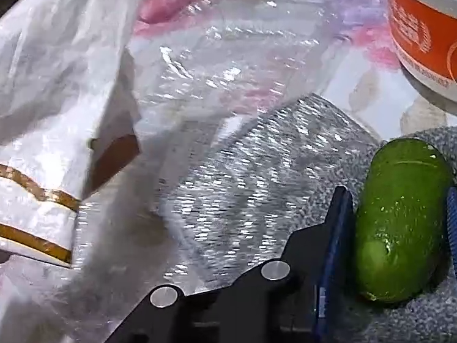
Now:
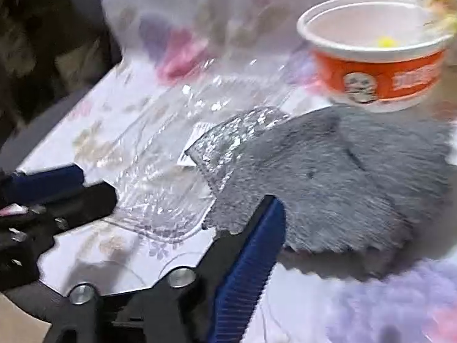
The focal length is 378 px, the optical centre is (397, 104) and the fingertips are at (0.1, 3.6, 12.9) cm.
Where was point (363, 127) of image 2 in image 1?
out of view
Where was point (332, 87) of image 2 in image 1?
[423, 60]
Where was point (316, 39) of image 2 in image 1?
out of view
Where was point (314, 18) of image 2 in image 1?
out of view
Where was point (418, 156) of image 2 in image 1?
out of view
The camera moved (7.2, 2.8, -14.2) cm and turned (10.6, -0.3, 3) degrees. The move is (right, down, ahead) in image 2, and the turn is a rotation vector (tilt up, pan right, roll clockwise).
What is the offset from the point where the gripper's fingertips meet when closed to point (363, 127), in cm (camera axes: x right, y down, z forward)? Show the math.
Match in image 1: out of view, so can't triangulate
Depth ≈ 22.0 cm
Right of the camera = (x - centre x) · depth / focal length = (363 - 397) · 22.0 / 378 = -2.0 cm
Down from the camera = (y - centre y) · depth / focal length = (127 - 104) · 22.0 / 378 = 1.3 cm
From the fingertips = (right, down, depth) - fingertips = (-2.0, 1.3, 22.0) - (0.1, 3.6, 12.9) = (-2.1, -2.3, 9.1) cm
Between the fingers? no
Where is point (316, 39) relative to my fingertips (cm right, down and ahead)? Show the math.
Match in image 1: out of view, so can't triangulate
Depth ≈ 29.4 cm
Right of the camera ≈ -6.5 cm
Down from the camera ≈ -5.2 cm
From the fingertips = (right, down, depth) - fingertips = (-6.5, -5.2, 29.4) - (0.1, 3.6, 12.9) = (-6.6, -8.8, 16.5) cm
Between the fingers? no
